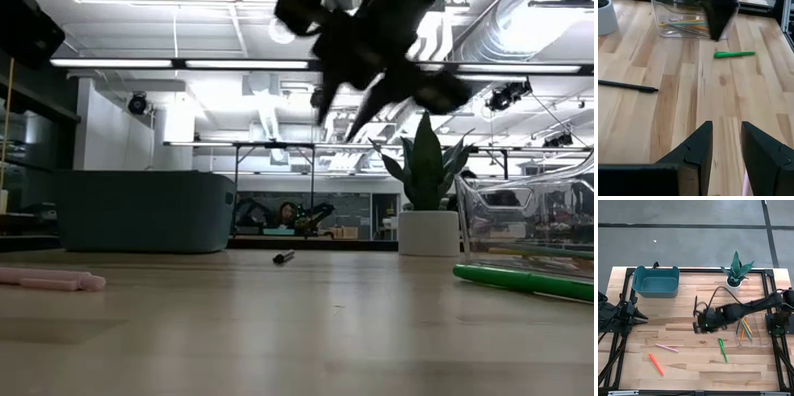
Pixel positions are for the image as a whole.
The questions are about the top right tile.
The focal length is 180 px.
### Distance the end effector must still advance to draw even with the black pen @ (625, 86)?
0.286 m

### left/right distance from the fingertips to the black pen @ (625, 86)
Left: 0.210 m

